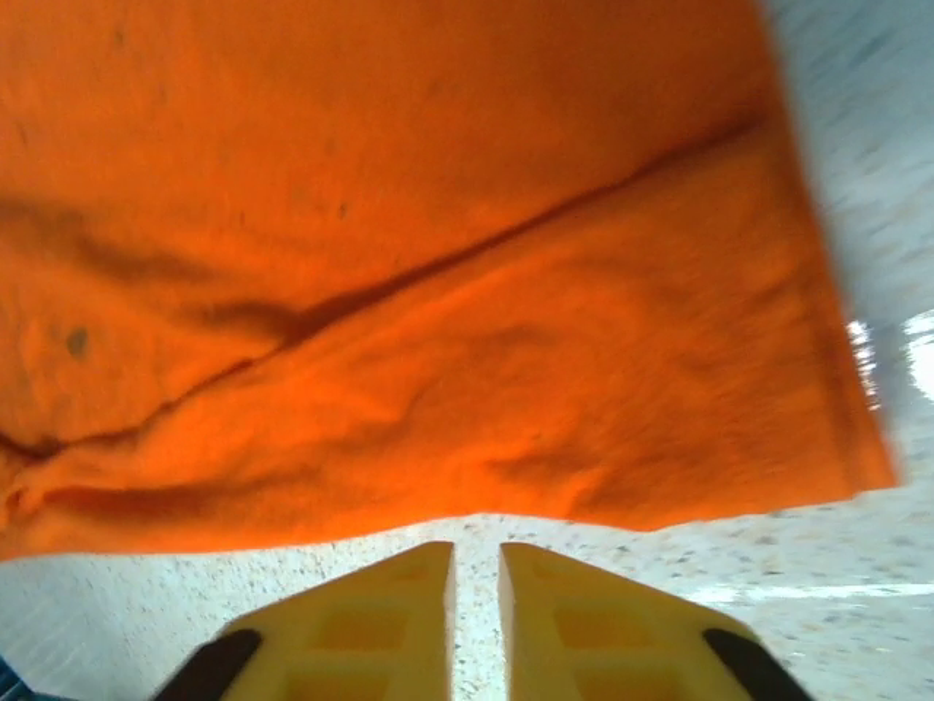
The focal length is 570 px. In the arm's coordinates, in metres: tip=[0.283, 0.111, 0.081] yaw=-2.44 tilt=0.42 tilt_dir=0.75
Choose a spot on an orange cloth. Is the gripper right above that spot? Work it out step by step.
Orange cloth: at (355, 269)
Spot straight below the gripper: (586, 371)
Gap right in the image ≈ -0.070 m
Gap up in the image ≈ 0.019 m
Image right, in the arm's axes = (cos(yaw), sin(yaw)) = (cos(-2.44), sin(-2.44)) = (-0.764, -0.645)
Image up, in the arm's axes = (-sin(yaw), cos(yaw)) = (0.645, -0.764)
Move = gap right * image right + gap up * image up = -0.070 * (-0.764, -0.645) + 0.019 * (0.645, -0.764) = (0.066, 0.031) m
New position = tip + move = (0.283, 0.111) + (0.066, 0.031) = (0.349, 0.142) m
Distance to move = sqrt(0.066^2 + 0.031^2) = 0.073 m
Lined up (within 0.02 m)? 0.073 >= 0.02, so no
